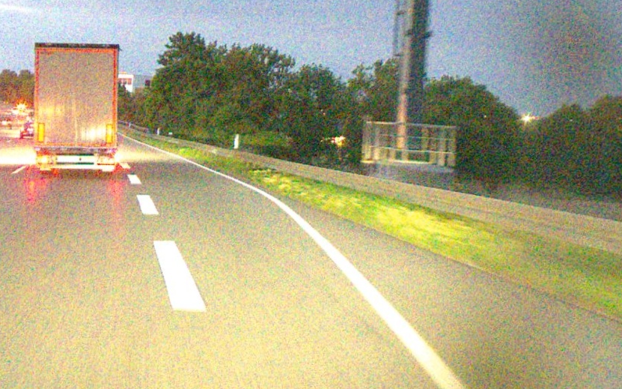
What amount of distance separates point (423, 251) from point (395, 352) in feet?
24.8

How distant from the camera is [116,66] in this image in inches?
1381

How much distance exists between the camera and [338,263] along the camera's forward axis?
14.4m

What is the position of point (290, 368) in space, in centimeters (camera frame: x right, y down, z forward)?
(-14, 108, 800)

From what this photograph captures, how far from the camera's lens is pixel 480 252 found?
15.4 meters

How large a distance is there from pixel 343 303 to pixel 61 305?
2568 millimetres

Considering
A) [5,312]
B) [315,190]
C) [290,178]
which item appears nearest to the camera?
[5,312]

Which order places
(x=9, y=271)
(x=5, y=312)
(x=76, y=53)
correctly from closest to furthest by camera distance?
(x=5, y=312) → (x=9, y=271) → (x=76, y=53)

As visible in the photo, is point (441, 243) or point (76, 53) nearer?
point (441, 243)

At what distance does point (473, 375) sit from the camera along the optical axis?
26.1 feet

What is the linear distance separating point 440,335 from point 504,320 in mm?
1095

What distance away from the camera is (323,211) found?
2350 cm

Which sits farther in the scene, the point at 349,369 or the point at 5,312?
the point at 5,312

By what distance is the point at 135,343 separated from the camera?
8.76 m

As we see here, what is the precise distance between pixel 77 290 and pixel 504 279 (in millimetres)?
4583

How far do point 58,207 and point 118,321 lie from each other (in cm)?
1365

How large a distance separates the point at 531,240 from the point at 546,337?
6.49 m

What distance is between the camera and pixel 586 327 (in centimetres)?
1007

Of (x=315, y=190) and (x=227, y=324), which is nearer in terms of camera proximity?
(x=227, y=324)

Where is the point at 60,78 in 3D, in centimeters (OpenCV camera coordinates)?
(-733, -323, 3482)

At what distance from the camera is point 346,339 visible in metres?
9.15

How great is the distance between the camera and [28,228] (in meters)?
18.0

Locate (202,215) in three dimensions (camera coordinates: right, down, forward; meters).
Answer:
(-1.95, 0.36, 21.70)
